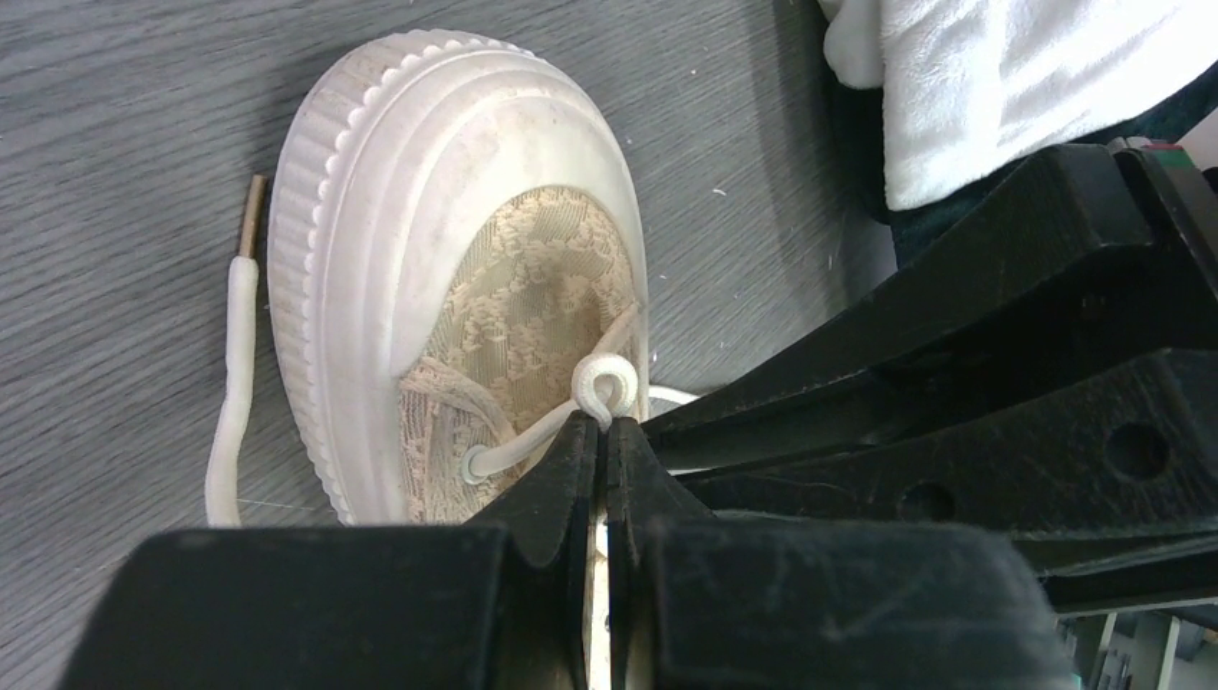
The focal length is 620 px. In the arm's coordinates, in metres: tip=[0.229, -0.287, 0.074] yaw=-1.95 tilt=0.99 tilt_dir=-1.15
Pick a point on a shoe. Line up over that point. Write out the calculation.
Shoe: pixel (458, 273)
Spot straight below the gripper: (527, 400)
Gap right in the picture ≈ -0.032 m
Gap up in the picture ≈ 0.037 m
Picture right, in the arm's axes = (cos(yaw), sin(yaw)) = (cos(-1.95), sin(-1.95)) = (-0.370, -0.929)
Picture up, in the arm's axes = (-sin(yaw), cos(yaw)) = (0.929, -0.370)
Move = gap right · picture right + gap up · picture up = -0.032 · (-0.370, -0.929) + 0.037 · (0.929, -0.370) = (0.046, 0.016) m
New position = tip + move = (0.229, -0.287) + (0.046, 0.016) = (0.275, -0.271) m
Length of the move = √(0.046² + 0.016²) = 0.049 m
Lined up already (within 0.02 m)? 0.049 ≥ 0.02, so no
